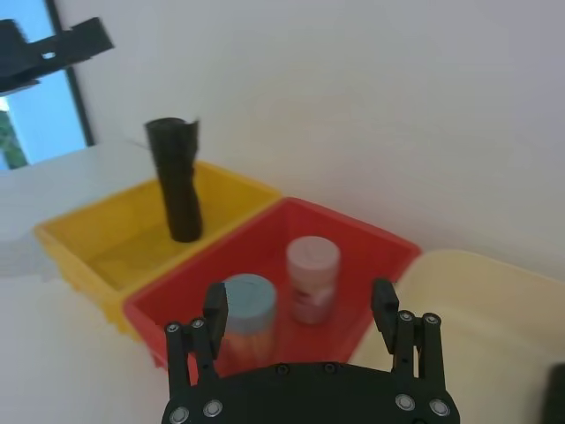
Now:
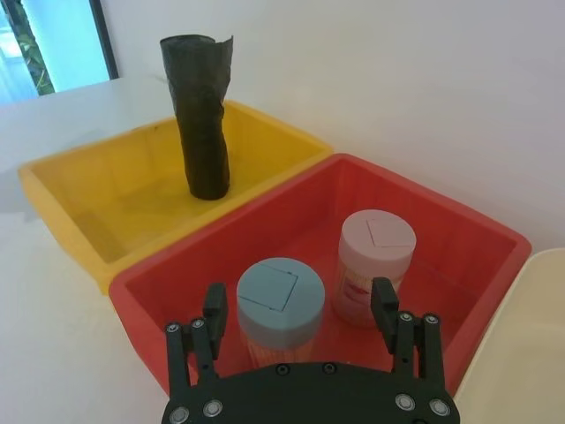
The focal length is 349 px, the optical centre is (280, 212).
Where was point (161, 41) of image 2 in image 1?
[145, 125]
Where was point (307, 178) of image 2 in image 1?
[262, 218]
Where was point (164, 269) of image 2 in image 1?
[160, 292]
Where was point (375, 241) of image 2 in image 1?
[308, 256]
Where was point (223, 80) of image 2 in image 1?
[193, 150]
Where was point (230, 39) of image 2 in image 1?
[197, 120]
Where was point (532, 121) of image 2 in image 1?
[412, 165]
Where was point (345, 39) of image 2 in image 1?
[282, 112]
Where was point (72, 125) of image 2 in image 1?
[61, 190]
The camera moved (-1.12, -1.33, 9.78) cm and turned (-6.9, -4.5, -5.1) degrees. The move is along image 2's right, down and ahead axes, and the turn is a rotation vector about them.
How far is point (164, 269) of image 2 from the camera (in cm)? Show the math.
Same point in image 1: (160, 292)
Lens distortion: small
Corrected for the turn = (160, 292) rotated by (6.9, 4.5, 5.1) degrees = (187, 238)
Shift in y = 238 − 269 = -31 px
Pixels from centre = 238 − 212 = 26 px
Depth = (focal length × move down − pixels from centre × move ahead) / shift = (349 × (-1.33) − 26 × 9.78) / (-31) = (-464.17 − 254.28) / (-31) = -718.45 / (-31) = 23.2 cm
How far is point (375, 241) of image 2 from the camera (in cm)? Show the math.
Same point in image 1: (308, 256)
Lens distortion: small
Corrected for the turn = (308, 256) rotated by (6.9, 4.5, 5.1) degrees = (333, 218)
Shift in x = 333 − 375 = -42 px
Pixels from centre = 333 − 280 = 53 px
Depth = (focal length × move right − pixels from centre × move ahead) / shift = (349 × (-1.12) − 53 × 9.78) / (-42) = (-390.88 − 518.34) / (-42) = -909.22 / (-42) = 21.6 cm
